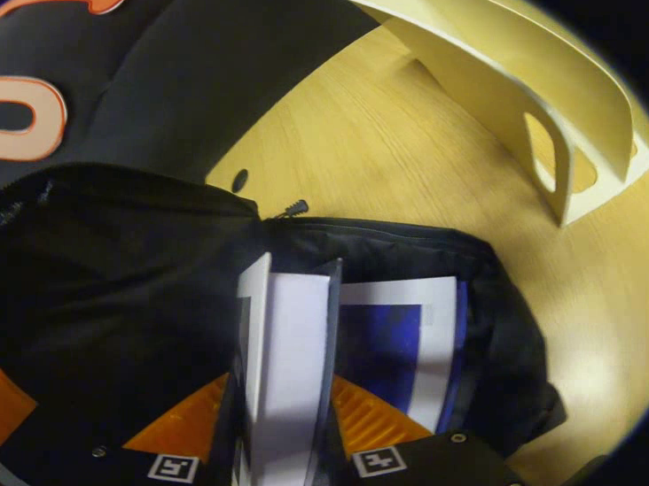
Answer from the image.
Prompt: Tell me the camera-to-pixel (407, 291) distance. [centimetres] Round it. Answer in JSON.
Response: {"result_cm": 20}

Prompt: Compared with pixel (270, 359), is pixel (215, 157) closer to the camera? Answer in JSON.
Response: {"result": false}

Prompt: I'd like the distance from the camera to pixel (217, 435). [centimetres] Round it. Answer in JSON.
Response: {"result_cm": 8}

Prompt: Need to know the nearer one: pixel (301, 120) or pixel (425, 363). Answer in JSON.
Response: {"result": "pixel (425, 363)"}

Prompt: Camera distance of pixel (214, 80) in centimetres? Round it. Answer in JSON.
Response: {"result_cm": 40}

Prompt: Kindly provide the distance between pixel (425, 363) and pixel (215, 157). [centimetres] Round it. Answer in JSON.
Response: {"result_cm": 62}

